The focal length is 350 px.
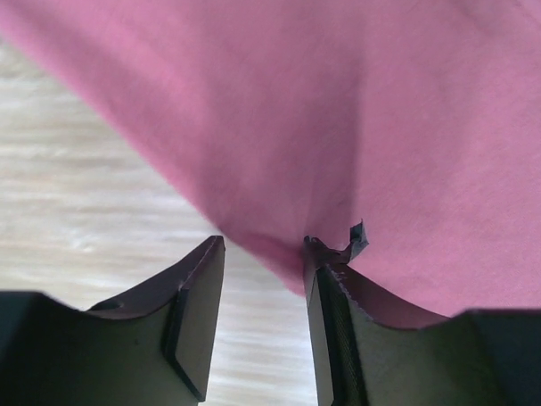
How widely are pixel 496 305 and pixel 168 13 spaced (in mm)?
178

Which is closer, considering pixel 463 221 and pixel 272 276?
pixel 463 221

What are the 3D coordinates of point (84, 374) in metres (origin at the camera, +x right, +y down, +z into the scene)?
(-0.025, 0.023, 0.046)

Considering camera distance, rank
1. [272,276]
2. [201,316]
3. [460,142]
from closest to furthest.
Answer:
[201,316] → [460,142] → [272,276]

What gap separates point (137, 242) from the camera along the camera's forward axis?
171mm

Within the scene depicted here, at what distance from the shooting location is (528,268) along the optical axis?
0.461 feet

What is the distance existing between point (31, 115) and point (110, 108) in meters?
0.04

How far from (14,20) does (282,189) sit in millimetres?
127

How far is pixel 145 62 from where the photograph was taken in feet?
0.45

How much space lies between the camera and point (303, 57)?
0.13 metres

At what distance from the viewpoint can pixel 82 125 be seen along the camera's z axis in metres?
0.15

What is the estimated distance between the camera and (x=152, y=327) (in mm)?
63

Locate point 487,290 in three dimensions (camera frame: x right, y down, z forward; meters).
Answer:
(0.092, 0.037, 0.148)

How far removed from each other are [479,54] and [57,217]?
0.20 metres

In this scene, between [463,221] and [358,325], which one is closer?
[358,325]

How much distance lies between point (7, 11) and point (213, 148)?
9.7cm

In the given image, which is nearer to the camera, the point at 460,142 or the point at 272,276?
the point at 460,142

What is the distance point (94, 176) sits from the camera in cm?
16.1

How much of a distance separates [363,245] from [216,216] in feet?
0.22

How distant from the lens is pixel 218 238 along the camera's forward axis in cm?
14.5

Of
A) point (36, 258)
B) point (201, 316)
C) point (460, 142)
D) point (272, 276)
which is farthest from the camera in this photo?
point (36, 258)

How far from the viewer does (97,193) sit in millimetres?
164

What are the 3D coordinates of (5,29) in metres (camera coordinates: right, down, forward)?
(-0.108, -0.070, 0.141)
